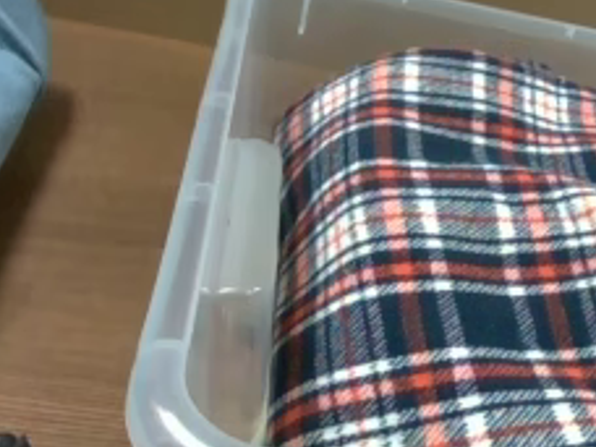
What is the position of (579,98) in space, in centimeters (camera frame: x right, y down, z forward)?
(11.5, -5.1, 33.4)

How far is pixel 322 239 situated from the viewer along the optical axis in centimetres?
27.9

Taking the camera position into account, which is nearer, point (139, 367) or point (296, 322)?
point (139, 367)

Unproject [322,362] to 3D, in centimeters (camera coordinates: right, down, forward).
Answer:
(0.8, 3.9, 24.6)

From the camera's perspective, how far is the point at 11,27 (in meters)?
0.45

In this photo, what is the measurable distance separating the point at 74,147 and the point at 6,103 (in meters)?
0.06

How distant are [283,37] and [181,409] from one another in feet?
0.81

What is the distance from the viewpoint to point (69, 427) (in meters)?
0.32

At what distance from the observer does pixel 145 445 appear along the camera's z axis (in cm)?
15.2

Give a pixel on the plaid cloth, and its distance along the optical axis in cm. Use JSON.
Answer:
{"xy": [526, 307], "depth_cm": 25.2}

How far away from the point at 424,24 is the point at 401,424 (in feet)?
0.68

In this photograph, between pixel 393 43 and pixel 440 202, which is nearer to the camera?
pixel 440 202

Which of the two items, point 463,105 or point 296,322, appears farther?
point 463,105

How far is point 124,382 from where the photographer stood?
1.108ft

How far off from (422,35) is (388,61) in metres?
0.06

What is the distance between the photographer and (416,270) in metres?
0.26

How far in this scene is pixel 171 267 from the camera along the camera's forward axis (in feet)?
0.61

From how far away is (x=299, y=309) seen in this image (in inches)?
10.51
